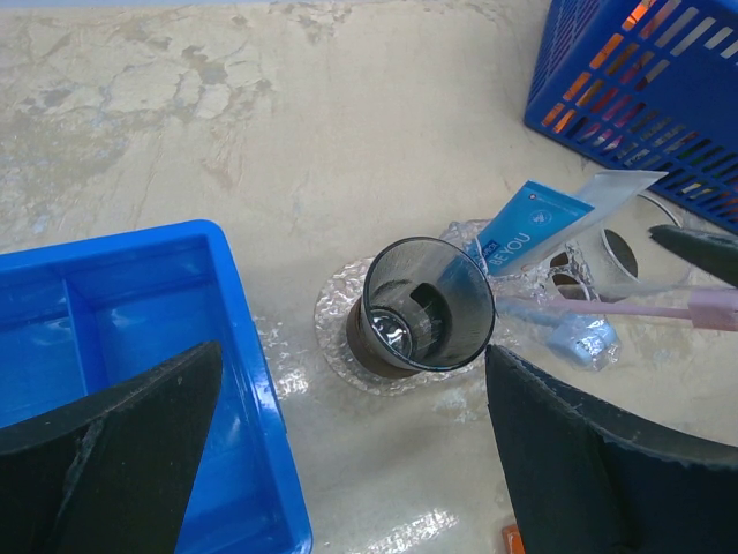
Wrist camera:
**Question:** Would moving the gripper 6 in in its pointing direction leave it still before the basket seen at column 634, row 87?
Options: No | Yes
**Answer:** Yes

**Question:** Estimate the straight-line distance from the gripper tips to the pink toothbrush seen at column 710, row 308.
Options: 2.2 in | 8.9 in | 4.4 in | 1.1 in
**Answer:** 8.9 in

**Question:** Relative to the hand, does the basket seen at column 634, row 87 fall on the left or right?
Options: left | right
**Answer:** right

